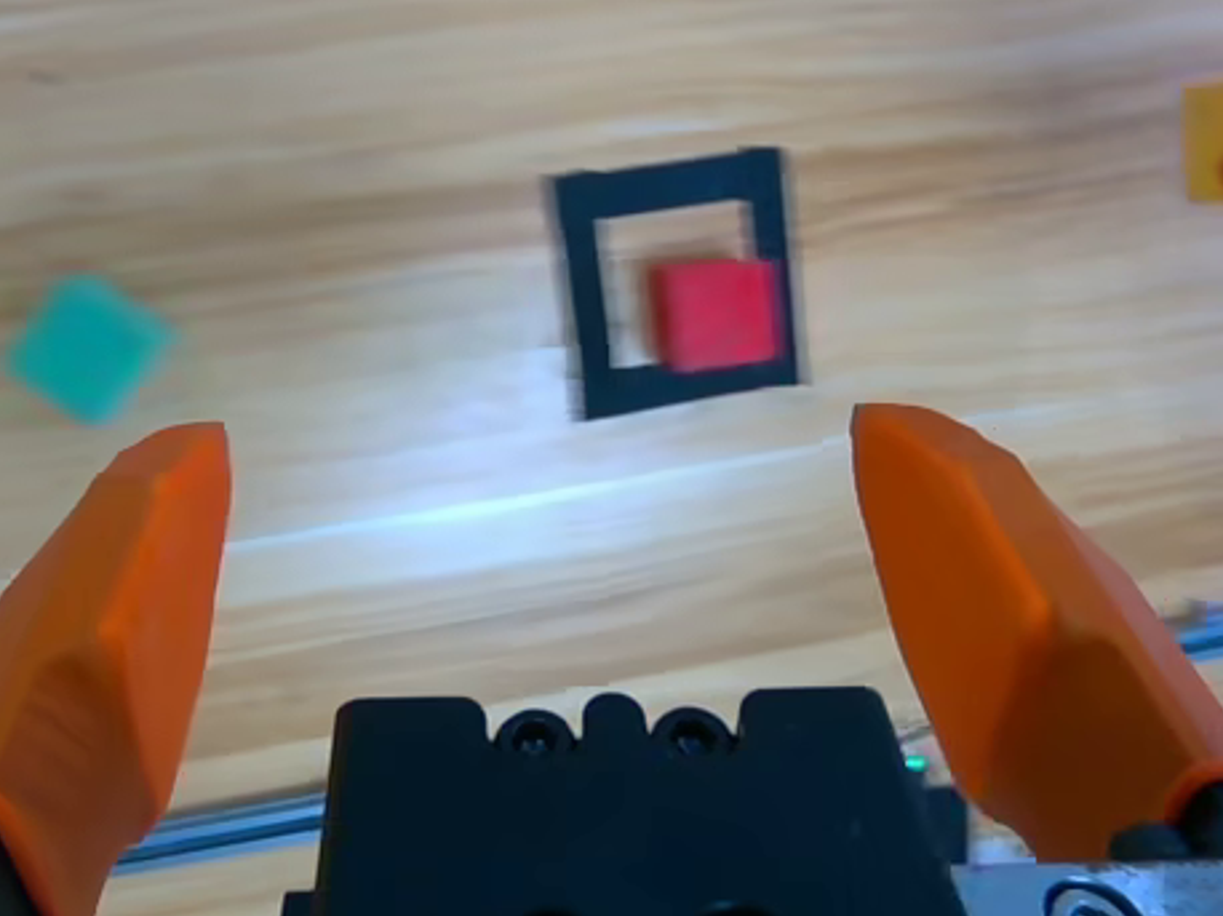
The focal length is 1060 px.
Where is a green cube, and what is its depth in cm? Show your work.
Position in the image: (89, 348)
Edges: (34, 309), (141, 385)
Size in the image = sqrt((141 - 34)**2 + (385 - 309)**2) = 131 px
Actual size ~ 4.6 cm
Distance from the camera = focal length * actual size / size in the image = 1060 * 4.6 / 131 = 37.2 cm
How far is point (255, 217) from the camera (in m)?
0.417
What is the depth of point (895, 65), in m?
0.437
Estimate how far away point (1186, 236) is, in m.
0.463
